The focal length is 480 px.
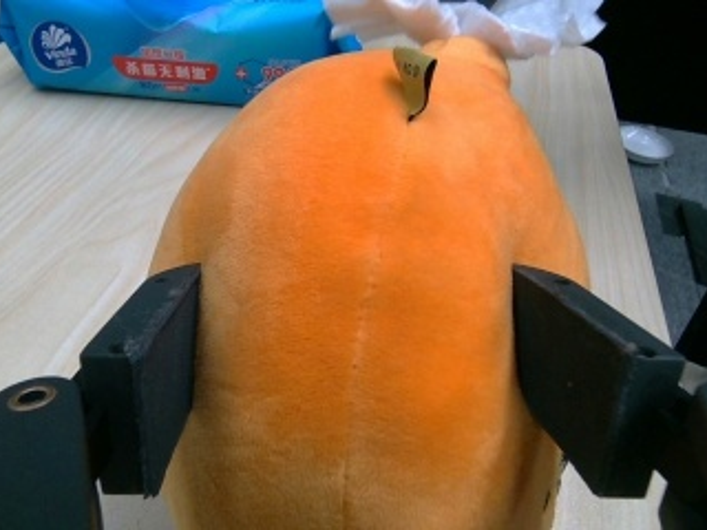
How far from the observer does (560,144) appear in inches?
11.84

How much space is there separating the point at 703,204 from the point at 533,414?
1.567 metres

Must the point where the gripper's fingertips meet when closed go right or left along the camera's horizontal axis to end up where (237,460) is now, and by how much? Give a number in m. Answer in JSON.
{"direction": "left", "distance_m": 0.017}

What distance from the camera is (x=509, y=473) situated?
76mm

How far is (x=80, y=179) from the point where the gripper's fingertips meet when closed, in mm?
192

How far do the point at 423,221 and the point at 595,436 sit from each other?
0.131 feet

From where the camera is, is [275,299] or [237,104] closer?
[275,299]

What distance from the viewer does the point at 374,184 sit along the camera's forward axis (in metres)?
0.081

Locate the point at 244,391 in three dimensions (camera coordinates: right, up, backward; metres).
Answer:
(-0.018, -0.020, -0.076)

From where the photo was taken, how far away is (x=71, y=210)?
21.9cm

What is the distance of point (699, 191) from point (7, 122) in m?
1.614

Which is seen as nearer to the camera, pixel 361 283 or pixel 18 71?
pixel 361 283

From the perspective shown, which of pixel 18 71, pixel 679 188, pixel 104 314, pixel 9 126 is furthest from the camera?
pixel 679 188

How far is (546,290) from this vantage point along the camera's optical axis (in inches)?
3.22

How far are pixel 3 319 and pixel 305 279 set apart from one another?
0.164 metres

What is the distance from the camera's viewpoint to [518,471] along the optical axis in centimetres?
7.9

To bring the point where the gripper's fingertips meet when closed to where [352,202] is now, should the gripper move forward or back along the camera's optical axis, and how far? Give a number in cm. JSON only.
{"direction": "back", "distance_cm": 3.4}

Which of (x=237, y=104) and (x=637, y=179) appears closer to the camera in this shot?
(x=237, y=104)

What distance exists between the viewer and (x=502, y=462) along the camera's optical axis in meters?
0.075

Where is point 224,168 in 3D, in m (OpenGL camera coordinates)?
(-0.024, 0.018, -0.088)

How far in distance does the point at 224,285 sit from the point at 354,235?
0.024 meters

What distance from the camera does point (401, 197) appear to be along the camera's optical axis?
0.266 feet

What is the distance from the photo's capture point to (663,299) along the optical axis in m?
1.114

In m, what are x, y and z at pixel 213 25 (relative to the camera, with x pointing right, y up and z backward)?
(-0.076, 0.131, -0.254)

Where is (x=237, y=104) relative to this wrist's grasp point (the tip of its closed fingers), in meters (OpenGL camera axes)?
(-0.071, 0.106, -0.175)

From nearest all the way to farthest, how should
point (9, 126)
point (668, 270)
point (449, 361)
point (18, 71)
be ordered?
point (449, 361) < point (9, 126) < point (18, 71) < point (668, 270)

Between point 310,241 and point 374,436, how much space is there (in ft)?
0.104
